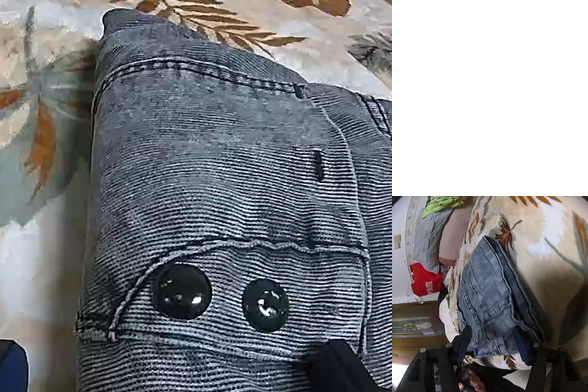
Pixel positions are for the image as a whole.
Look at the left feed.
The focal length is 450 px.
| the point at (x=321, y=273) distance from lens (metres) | 0.12 |
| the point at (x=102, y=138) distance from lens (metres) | 0.14 |
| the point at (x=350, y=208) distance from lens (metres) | 0.14 |
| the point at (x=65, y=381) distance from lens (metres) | 0.13 |
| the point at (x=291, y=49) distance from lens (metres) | 0.33 |
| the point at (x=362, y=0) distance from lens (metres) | 0.49 |
